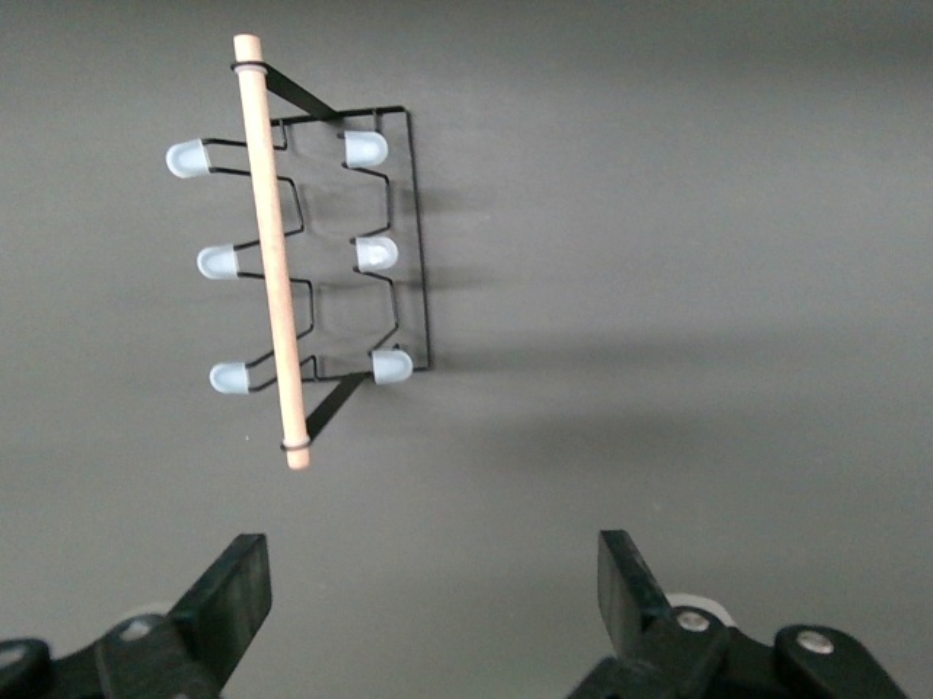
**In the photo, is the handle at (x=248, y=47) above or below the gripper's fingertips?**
above

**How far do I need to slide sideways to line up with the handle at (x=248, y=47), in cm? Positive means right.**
-11

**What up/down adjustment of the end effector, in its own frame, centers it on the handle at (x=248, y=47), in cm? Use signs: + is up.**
22

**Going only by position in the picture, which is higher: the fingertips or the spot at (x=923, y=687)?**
the fingertips

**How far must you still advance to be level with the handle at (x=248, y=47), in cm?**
16

